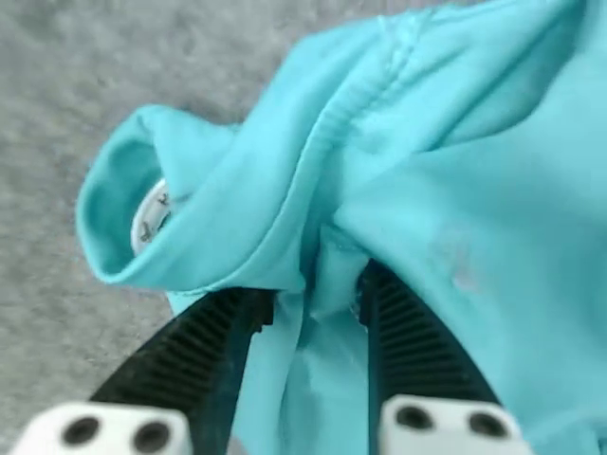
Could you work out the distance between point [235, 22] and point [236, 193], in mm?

about 40mm

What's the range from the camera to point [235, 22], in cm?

about 10.1cm

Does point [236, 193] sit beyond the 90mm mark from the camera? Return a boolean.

true

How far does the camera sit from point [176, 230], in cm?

about 10.8cm

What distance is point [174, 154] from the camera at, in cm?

about 10.7cm

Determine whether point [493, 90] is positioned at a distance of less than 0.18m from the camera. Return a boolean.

true

